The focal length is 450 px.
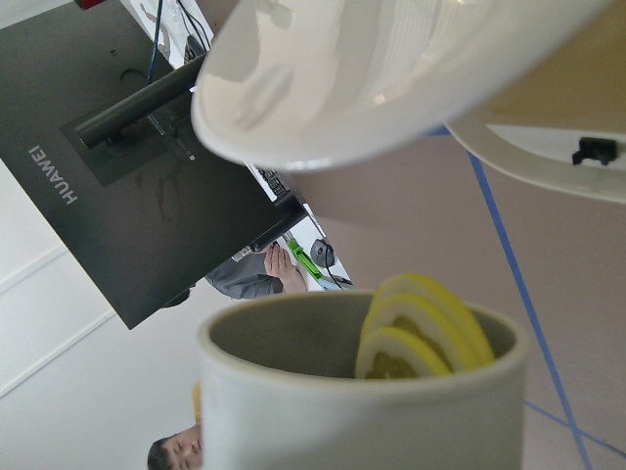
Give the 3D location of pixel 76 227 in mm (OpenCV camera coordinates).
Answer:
(-376, -9, 717)

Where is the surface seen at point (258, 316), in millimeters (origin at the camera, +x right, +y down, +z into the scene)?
(-17, 26, 141)

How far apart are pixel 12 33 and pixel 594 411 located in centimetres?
103.3

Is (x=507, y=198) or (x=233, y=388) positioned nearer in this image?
(x=233, y=388)

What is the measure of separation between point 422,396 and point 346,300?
0.072m

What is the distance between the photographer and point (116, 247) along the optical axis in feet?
2.383

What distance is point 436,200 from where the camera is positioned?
0.472 m

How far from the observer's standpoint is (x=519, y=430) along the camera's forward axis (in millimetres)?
121

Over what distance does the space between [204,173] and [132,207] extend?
0.132 meters

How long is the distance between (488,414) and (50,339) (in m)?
2.727

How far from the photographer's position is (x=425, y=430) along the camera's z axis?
0.084m

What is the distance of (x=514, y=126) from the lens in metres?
0.173

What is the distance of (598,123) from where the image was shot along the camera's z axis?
0.149 metres

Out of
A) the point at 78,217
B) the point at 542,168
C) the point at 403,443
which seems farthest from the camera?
the point at 78,217

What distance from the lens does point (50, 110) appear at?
0.763 m

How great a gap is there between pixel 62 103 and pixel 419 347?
0.830 m

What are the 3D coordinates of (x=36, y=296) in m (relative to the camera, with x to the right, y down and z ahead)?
(-1.423, 0.321, 2.314)

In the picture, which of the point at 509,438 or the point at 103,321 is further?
the point at 103,321

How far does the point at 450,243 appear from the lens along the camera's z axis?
1.641 ft

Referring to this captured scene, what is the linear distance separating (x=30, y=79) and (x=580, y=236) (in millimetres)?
855

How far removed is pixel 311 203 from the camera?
0.755 meters

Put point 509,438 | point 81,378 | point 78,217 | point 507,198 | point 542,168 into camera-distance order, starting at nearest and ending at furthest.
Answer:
point 509,438, point 542,168, point 507,198, point 78,217, point 81,378

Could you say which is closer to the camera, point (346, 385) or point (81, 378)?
point (346, 385)
